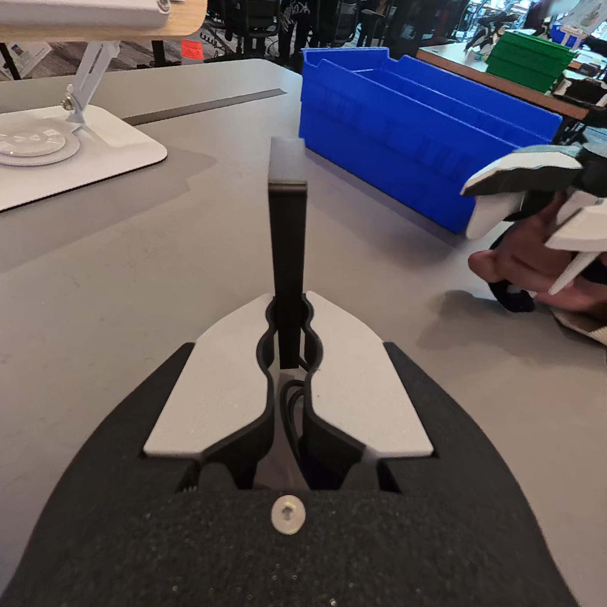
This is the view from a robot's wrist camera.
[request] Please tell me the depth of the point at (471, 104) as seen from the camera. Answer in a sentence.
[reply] The depth is 16.6 inches.
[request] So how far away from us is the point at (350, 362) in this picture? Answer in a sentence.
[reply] The depth is 3.4 inches.
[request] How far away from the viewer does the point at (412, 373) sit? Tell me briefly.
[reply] 3.3 inches.
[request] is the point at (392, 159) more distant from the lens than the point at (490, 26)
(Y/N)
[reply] N
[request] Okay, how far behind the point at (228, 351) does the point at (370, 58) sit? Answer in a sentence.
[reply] That's about 14.1 inches.
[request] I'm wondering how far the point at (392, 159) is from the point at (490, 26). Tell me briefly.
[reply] approx 80.1 inches
